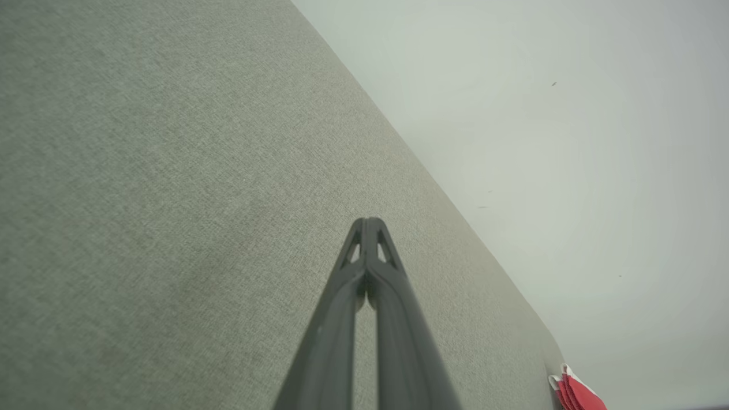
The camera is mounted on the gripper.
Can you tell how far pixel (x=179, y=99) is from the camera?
roughly 6.6 inches

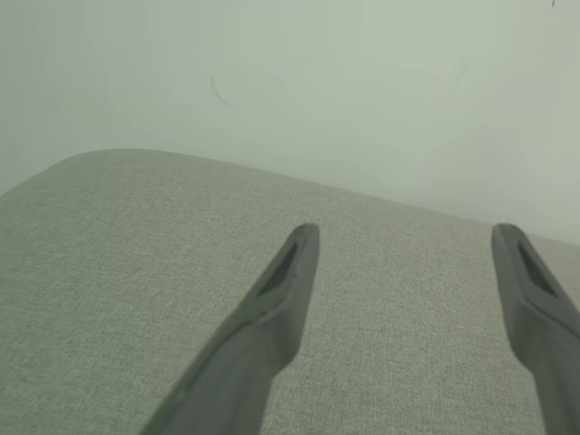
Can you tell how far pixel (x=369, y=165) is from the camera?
roughly 24.5 inches

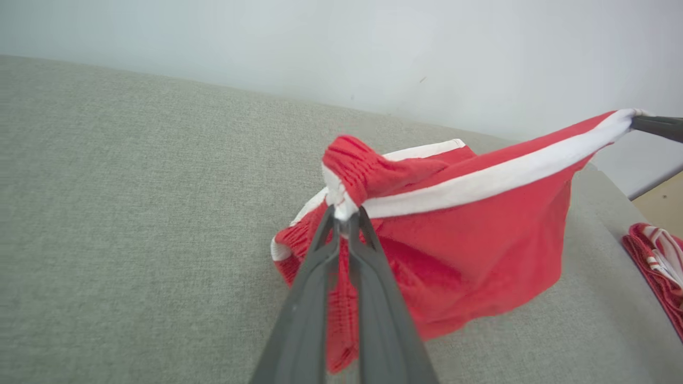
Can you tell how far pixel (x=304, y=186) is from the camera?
roughly 8.3 inches

